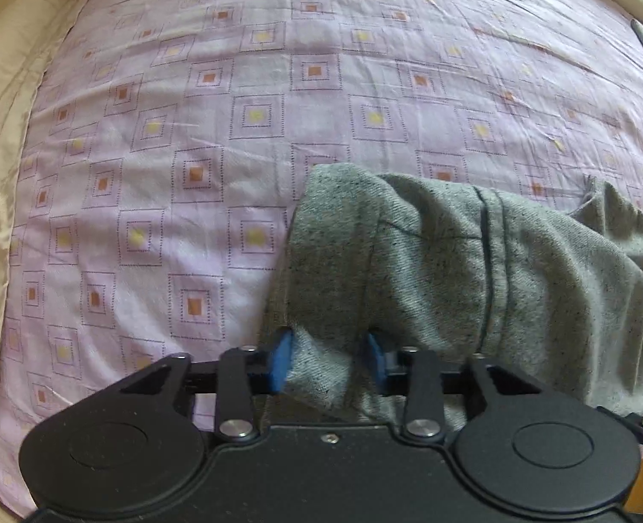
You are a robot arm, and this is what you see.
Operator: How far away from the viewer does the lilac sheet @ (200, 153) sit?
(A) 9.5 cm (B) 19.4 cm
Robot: (B) 19.4 cm
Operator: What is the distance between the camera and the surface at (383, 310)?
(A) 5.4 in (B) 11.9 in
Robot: (A) 5.4 in
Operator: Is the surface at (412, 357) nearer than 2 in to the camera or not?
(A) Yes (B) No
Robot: (B) No
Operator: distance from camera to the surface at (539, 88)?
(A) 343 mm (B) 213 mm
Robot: (B) 213 mm
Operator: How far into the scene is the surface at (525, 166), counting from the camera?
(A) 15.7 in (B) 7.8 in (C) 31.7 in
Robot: (B) 7.8 in
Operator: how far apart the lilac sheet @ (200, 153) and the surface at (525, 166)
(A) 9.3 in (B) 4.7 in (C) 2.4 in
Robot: (A) 9.3 in
